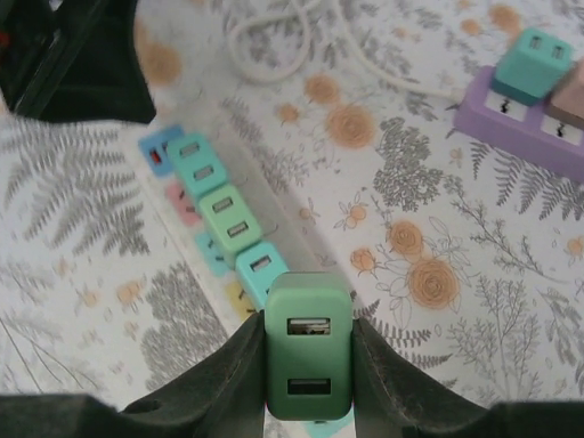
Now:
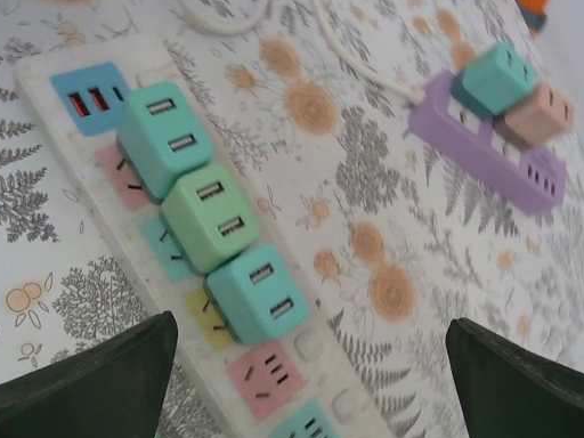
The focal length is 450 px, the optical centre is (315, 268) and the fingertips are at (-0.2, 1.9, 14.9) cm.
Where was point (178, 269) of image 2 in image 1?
[221, 267]
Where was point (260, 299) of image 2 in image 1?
[258, 283]
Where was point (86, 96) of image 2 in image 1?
[160, 150]
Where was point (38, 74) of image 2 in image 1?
[130, 141]
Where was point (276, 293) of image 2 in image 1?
[273, 278]
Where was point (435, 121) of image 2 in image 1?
[474, 117]
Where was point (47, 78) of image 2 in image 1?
[135, 142]
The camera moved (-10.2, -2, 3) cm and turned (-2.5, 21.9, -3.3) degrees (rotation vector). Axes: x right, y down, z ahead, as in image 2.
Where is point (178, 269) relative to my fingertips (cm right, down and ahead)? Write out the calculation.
Match in image 1: (221, 267)
Lens distortion: small
Corrected for the turn = (221, 267) rotated by (2.5, -21.9, 3.3) degrees = (16, 233)
Shift in x = 16 - 178 = -162 px
Pixels from centre = 16 - 315 = -299 px
Depth = (focal length * move right - pixels from centre * move ahead) / shift = (450 * (-10.2) - (-299) * 3) / (-162) = (-4590 - (-897)) / (-162) = -3693 / (-162) = 22.8 cm
Right of the camera = (x - centre x) * depth / focal length = (178 - 315) * 22.8 / 450 = -6.9 cm
Down from the camera = (y - centre y) * depth / focal length = (269 - 268) * 22.8 / 450 = 0.1 cm
From the fingertips = (right, down, depth) - fingertips = (-6.9, 0.1, 22.8) - (-0.2, 1.9, 14.9) = (-6.7, -1.8, 7.9) cm
If I closed now, would that point be between the fingertips? no
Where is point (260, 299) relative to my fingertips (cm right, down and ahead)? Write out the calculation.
Match in image 1: (258, 283)
Lens distortion: small
Corrected for the turn = (258, 283) rotated by (2.5, -21.9, 3.3) degrees = (64, 255)
Shift in x = 64 - 260 = -196 px
Pixels from centre = 64 - 315 = -251 px
Depth = (focal length * move right - pixels from centre * move ahead) / shift = (450 * (-10.2) - (-251) * 3) / (-196) = (-4590 - (-753)) / (-196) = -3837 / (-196) = 19.6 cm
Right of the camera = (x - centre x) * depth / focal length = (260 - 315) * 19.6 / 450 = -2.4 cm
Down from the camera = (y - centre y) * depth / focal length = (299 - 268) * 19.6 / 450 = 1.4 cm
From the fingertips = (right, down, depth) - fingertips = (-2.4, 1.4, 19.6) - (-0.2, 1.9, 14.9) = (-2.2, -0.5, 4.7) cm
If I closed now, would that point be between the fingertips? no
